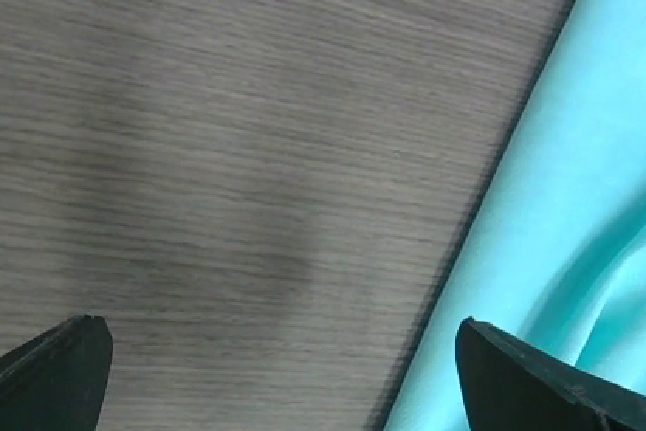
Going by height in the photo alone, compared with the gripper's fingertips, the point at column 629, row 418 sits lower.
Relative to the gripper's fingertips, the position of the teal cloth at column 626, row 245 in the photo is higher.
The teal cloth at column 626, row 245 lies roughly 14 centimetres from the fingertips.
